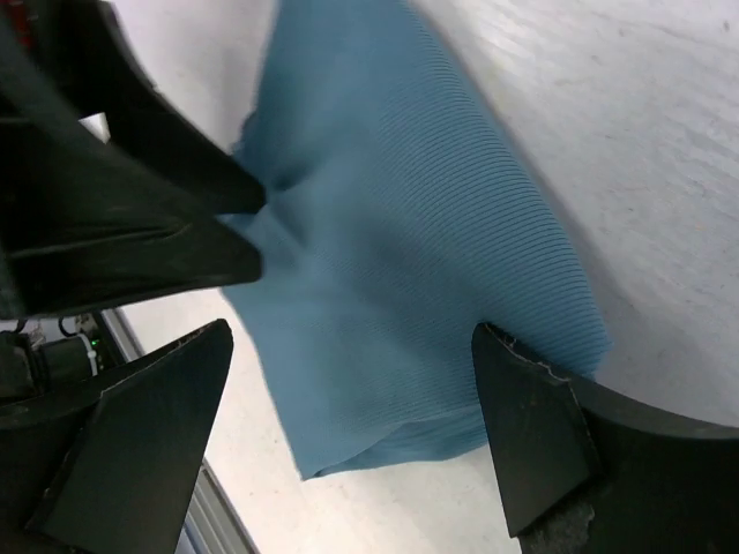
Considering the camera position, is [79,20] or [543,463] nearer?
[543,463]

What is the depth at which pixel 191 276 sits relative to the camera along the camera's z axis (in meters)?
0.166

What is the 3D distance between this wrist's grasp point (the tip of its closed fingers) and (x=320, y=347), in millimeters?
73

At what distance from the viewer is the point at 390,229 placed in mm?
173

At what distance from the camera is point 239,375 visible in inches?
12.66

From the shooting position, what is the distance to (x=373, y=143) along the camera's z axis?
175 millimetres

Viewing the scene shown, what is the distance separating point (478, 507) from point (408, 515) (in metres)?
0.046

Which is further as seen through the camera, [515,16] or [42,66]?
[42,66]

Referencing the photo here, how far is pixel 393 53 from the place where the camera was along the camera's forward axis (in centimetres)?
17.0

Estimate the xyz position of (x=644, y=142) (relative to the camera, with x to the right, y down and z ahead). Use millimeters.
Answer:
(82, -42, 133)

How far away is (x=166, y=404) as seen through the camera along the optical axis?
4.06 inches

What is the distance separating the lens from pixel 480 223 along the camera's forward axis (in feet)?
0.477

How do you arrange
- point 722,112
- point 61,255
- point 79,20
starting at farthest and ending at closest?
1. point 79,20
2. point 61,255
3. point 722,112

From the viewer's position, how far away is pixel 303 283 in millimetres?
216

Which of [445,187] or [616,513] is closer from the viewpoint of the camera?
[616,513]

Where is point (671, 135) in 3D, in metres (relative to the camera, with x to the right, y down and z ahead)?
(0.087, -0.043, 0.129)

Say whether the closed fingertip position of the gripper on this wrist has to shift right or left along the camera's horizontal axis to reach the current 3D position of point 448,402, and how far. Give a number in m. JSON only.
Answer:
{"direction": "right", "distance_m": 0.035}

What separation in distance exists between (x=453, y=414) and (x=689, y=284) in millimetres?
89

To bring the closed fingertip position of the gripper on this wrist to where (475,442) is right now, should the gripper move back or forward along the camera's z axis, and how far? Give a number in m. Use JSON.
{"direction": "forward", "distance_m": 0.031}

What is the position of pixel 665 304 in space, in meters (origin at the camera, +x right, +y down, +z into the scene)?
(0.089, 0.006, 0.135)

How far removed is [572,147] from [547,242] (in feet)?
0.126

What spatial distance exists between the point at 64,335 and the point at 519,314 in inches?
23.73

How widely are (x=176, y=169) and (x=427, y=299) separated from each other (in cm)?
15.4

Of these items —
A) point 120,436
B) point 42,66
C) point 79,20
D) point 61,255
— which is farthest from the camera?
point 79,20

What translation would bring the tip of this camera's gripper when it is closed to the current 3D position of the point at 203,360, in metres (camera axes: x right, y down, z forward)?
(-0.040, 0.005, -0.023)

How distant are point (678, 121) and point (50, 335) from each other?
0.640 meters

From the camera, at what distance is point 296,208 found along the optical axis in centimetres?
21.5
